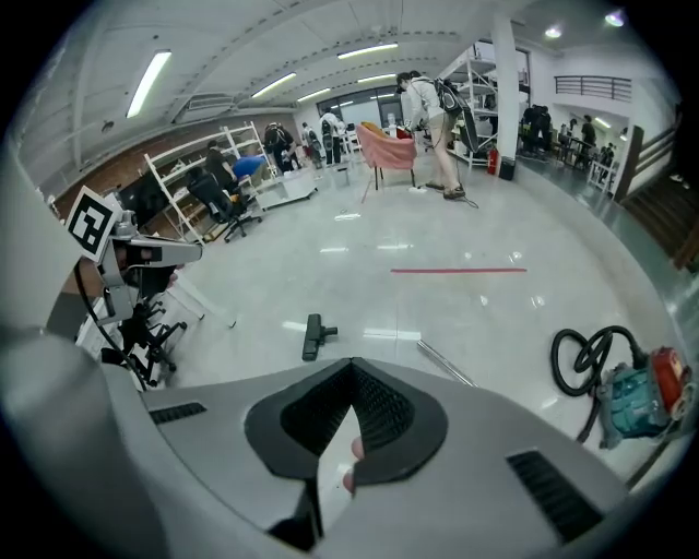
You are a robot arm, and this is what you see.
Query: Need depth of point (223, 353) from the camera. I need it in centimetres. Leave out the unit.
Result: 85.3
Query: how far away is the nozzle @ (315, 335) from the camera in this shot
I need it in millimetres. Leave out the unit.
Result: 778
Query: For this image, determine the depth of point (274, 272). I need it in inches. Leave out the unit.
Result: 51.1
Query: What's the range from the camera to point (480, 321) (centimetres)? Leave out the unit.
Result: 67.4
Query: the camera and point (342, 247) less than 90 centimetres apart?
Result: No.
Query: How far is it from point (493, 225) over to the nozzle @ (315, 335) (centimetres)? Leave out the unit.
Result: 160.3
